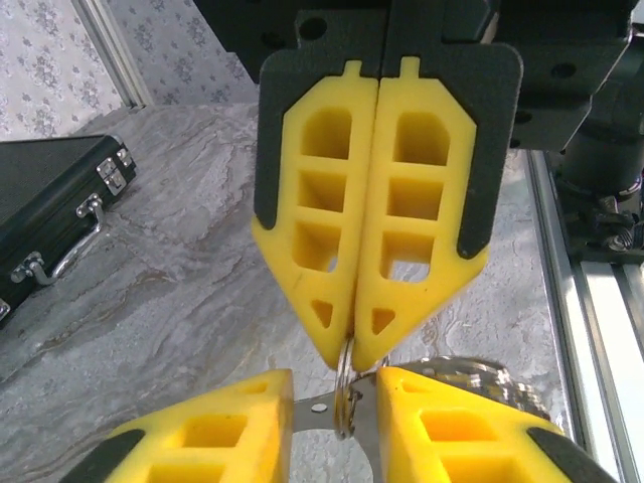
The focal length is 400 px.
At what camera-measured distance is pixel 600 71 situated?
0.10m

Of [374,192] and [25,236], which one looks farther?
[25,236]

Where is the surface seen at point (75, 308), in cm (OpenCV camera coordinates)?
(-23.8, 6.3, 37.1)

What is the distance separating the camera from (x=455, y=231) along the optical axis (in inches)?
3.08

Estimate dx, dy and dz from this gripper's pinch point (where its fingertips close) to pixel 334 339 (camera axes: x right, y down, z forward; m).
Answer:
(0.000, -0.014, -0.006)

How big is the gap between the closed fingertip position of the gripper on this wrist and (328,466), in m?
0.18

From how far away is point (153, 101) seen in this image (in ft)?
2.72

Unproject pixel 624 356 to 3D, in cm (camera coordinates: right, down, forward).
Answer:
(19.7, 7.6, 25.9)

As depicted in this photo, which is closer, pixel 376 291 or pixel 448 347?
pixel 376 291

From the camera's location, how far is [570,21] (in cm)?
9.4

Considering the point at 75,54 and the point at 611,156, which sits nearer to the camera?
the point at 611,156

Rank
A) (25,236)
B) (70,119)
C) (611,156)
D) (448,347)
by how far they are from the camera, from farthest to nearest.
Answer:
1. (70,119)
2. (25,236)
3. (611,156)
4. (448,347)

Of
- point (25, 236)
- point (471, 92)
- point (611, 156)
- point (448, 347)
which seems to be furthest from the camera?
point (25, 236)

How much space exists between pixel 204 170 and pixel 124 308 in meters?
0.23

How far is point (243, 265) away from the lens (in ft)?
1.24

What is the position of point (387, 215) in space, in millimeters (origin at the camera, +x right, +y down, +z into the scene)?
(12, -5, 81)

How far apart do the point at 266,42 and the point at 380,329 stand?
3.14 inches

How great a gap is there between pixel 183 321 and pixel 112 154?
10.24 inches

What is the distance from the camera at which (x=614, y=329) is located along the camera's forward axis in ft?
0.90

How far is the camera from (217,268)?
0.38m

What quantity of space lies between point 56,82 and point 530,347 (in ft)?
2.64

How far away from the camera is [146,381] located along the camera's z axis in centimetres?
30.0

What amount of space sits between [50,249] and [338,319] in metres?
0.42

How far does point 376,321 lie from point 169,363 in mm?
272

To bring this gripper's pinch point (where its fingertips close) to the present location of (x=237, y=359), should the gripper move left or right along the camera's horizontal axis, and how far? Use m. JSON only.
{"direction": "left", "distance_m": 0.070}

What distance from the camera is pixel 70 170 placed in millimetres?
433

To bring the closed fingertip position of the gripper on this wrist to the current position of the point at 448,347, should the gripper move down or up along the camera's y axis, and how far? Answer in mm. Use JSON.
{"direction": "down", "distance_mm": 41}
